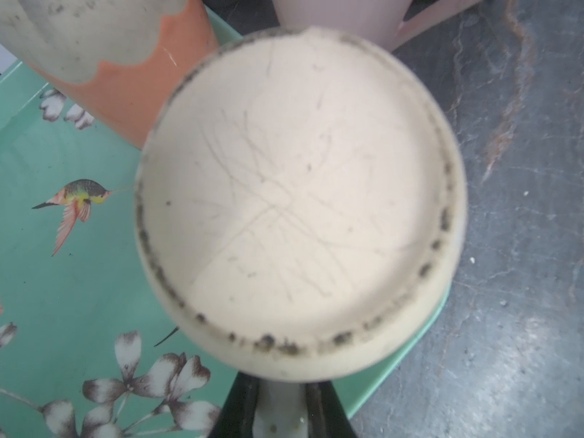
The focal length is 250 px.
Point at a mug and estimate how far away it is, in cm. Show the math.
Location: (301, 201)
Opposite edges: (135, 231), (464, 234)
Apparent size = √((464 - 135)² + (234 - 231)²) = 329 px
Physical size ≈ 6.6 cm
Distance from the camera = focal length · physical size / apparent size = 250 · 6.6 / 329 = 5.0 cm
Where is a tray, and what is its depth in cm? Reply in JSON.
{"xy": [31, 377], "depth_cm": 14.9}
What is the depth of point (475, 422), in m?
0.120
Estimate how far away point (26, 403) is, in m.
0.147
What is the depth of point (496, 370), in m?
0.123
